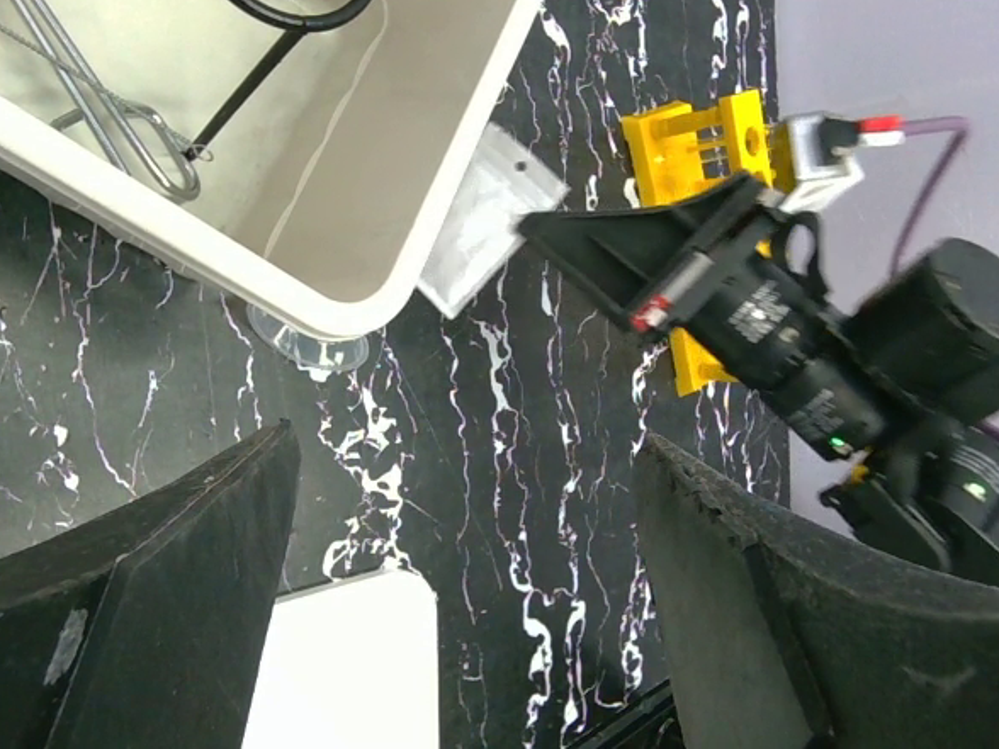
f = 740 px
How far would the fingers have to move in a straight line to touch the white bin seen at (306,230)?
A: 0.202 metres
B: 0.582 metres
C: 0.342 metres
A
